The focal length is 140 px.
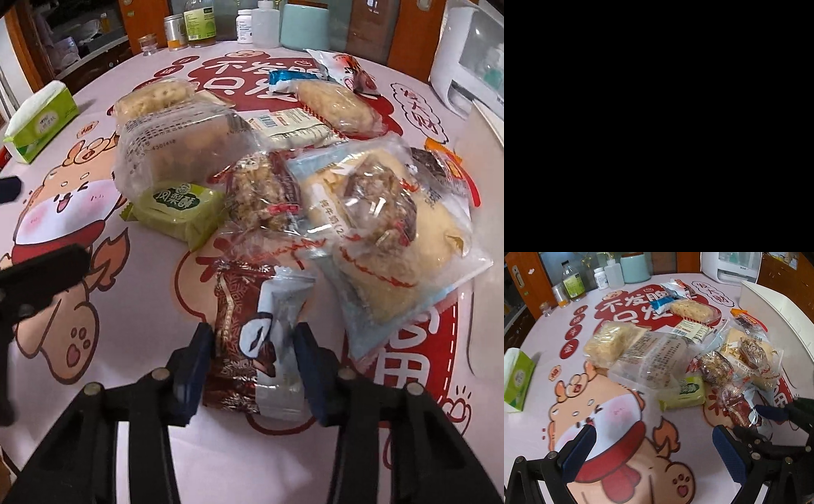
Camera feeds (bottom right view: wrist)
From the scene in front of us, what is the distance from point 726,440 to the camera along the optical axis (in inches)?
3.30

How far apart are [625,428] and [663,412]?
0.181 ft

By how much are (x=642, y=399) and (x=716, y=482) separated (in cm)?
15.1

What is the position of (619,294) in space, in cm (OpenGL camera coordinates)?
(-13.2, 28.9, -39.9)

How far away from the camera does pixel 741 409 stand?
6.09 inches

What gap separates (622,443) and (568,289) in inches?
22.92

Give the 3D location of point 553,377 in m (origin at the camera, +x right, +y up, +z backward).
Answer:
(-0.218, 0.005, -0.224)

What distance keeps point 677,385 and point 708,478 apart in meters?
0.12

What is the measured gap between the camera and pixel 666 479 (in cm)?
13.2

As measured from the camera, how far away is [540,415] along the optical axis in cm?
18.0

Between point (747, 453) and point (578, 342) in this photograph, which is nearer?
point (747, 453)

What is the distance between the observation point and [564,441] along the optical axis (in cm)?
15.7

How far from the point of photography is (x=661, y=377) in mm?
158

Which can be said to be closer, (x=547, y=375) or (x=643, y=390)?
(x=643, y=390)

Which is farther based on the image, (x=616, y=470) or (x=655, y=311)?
(x=655, y=311)

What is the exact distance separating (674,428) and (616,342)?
0.492 feet

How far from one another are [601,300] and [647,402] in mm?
404

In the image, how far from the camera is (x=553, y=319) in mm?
382

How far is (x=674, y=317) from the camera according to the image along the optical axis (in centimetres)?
29.2

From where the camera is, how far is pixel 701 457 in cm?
14.4

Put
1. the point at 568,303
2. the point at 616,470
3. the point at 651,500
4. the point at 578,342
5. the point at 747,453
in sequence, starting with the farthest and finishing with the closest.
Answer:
1. the point at 568,303
2. the point at 578,342
3. the point at 616,470
4. the point at 651,500
5. the point at 747,453

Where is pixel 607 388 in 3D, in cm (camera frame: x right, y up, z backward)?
(-8.0, -1.6, -20.3)

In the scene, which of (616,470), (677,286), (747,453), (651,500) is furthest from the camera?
(677,286)
